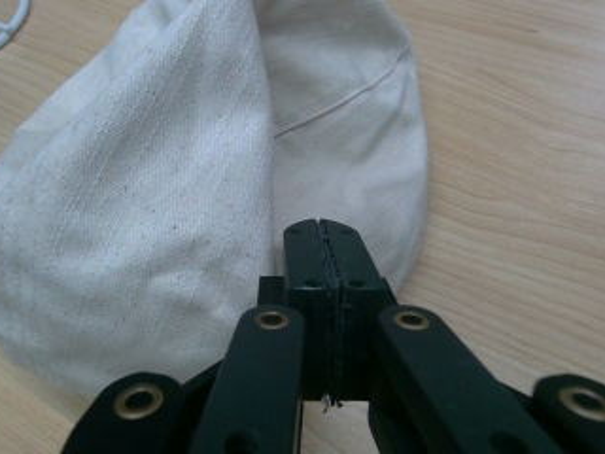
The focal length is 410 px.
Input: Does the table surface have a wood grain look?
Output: Yes, it does.
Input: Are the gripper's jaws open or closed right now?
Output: They are closed.
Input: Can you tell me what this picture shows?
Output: A black gripper with its jaws together is positioned over an off-white piece of fabric on a light wood-look surface.
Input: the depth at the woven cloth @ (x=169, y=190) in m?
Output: 0.116
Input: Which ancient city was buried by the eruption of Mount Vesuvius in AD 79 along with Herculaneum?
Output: Pompeii was buried by that eruption.
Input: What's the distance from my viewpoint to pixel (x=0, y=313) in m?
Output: 0.129
